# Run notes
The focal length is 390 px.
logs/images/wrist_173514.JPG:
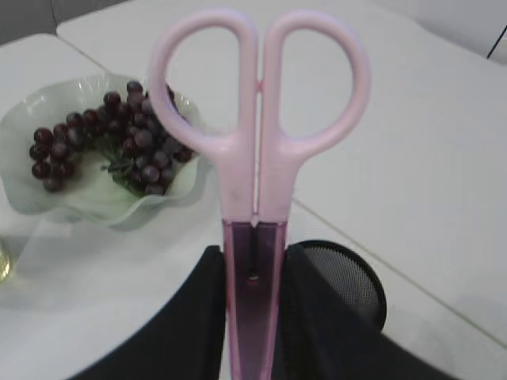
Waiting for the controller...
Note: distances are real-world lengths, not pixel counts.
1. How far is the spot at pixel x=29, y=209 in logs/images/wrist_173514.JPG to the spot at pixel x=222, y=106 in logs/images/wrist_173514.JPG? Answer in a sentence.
It's about 28.8 cm.
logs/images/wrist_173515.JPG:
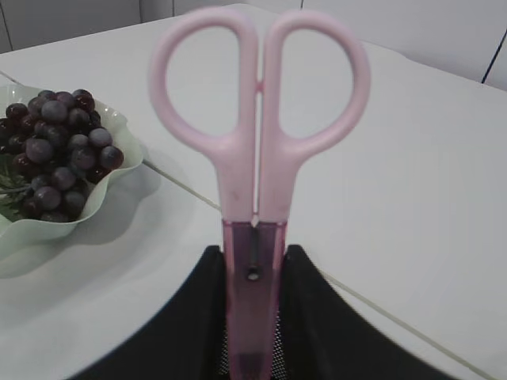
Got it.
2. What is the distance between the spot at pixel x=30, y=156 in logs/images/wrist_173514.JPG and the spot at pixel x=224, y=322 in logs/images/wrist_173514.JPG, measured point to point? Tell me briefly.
approx 40.2 cm
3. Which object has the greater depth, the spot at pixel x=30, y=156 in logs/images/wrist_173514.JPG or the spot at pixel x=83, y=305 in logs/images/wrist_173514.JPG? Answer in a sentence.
I'd go with the spot at pixel x=30, y=156 in logs/images/wrist_173514.JPG.
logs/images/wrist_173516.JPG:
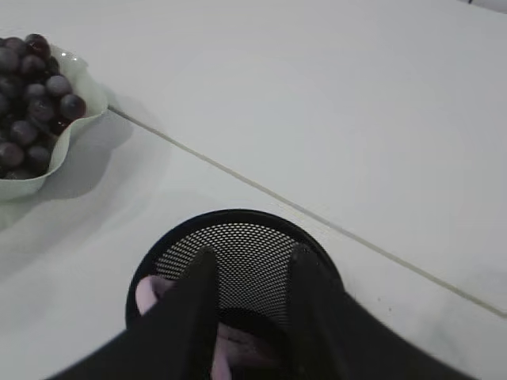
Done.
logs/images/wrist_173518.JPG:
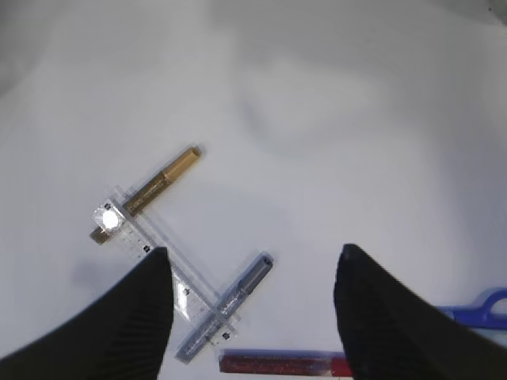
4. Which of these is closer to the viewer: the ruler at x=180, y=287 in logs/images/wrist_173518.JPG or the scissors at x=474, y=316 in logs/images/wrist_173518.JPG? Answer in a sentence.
Pretty sure it's the scissors.
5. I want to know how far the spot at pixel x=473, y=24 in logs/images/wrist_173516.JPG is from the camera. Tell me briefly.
Roughly 58.7 cm.
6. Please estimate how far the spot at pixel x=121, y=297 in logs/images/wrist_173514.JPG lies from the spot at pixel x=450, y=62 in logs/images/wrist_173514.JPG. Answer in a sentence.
It comes to 69.8 cm.
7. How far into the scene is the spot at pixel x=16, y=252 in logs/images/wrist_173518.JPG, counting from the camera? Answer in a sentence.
The spot at pixel x=16, y=252 in logs/images/wrist_173518.JPG sits about 39.4 cm away.
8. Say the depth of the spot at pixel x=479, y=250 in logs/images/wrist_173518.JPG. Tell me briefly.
Depth: 28.4 cm.
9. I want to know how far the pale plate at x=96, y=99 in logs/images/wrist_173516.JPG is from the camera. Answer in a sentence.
I'd say 31.6 cm.
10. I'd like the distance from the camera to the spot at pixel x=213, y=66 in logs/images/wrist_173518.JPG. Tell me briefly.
Depth: 31.1 cm.
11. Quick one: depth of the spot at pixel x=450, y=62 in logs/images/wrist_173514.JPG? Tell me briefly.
About 73.7 cm from the camera.
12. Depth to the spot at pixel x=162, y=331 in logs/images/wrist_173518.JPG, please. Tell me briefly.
Maybe 10.7 cm.
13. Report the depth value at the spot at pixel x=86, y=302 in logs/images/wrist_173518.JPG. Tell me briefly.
Estimated at 38.1 cm.
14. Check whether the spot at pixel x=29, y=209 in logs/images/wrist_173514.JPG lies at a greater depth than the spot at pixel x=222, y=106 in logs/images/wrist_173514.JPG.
No.
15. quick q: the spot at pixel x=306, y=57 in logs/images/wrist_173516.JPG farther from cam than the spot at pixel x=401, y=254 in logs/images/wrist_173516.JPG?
Yes.
